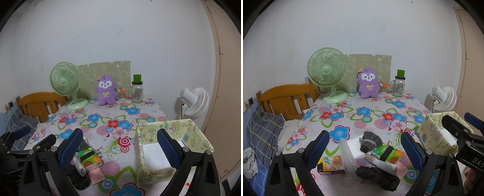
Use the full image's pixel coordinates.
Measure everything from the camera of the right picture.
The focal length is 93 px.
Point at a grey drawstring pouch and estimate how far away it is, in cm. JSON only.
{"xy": [370, 139], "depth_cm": 24.2}
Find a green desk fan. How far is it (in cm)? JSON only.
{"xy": [327, 73], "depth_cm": 41.5}
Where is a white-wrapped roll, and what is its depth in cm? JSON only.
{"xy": [384, 164], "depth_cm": 18.1}
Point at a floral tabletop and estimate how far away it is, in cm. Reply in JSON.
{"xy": [363, 108], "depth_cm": 48.4}
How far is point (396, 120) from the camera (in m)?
0.394
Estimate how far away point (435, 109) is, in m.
0.699
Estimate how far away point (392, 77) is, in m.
0.694
